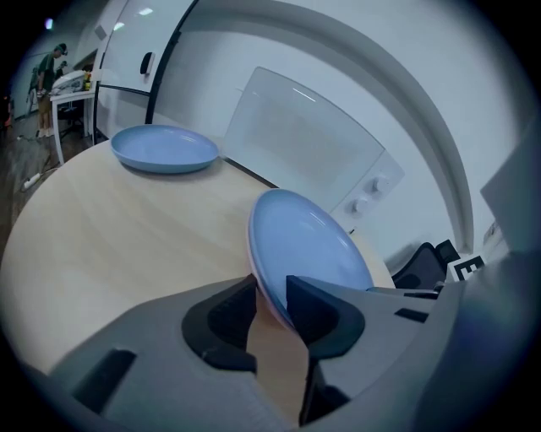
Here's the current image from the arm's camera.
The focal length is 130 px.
Give me the depth of the plate at pixel x=309, y=245. Tell me briefly.

I'd estimate 18.3 cm.

Give me the depth of the surface at x=188, y=238. Tell me briefly.

I'd estimate 14.9 cm.

Give me the depth of the surface at x=317, y=144. Tell me briefly.

I'd estimate 26.5 cm.

Give me the depth of the surface at x=365, y=280. Tell me briefly.

I'd estimate 16.3 cm.

Give me the depth of the surface at x=202, y=281. Tell me briefly.

I'd estimate 12.5 cm.

Give me the depth of the surface at x=326, y=230. Tell me briefly.

I'd estimate 22.1 cm.

